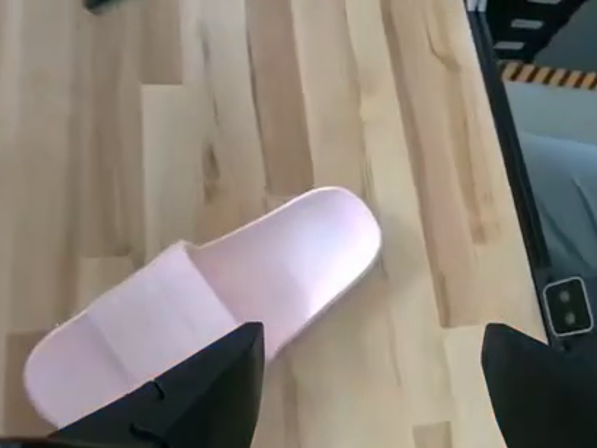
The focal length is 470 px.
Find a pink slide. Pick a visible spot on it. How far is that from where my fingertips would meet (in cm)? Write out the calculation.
Where the fingertips would meet: pixel (384, 348), depth ≈ 11.0 cm
Pink slide: pixel (268, 275), depth ≈ 31.1 cm
Ahead = object depth - fingertip depth = 31.1 - 11.0 = 20.1 cm
Right of the fingertips ≈ -5.8 cm
Down from the fingertips ≈ -1.3 cm
Total distance = sqrt(ahead^2 + right^2 + down^2) = sqrt(20.1^2 + (-5.8)^2 + (-1.3)^2) = 21.0 cm
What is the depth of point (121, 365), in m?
0.28
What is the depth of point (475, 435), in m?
0.36
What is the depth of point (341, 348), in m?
0.36
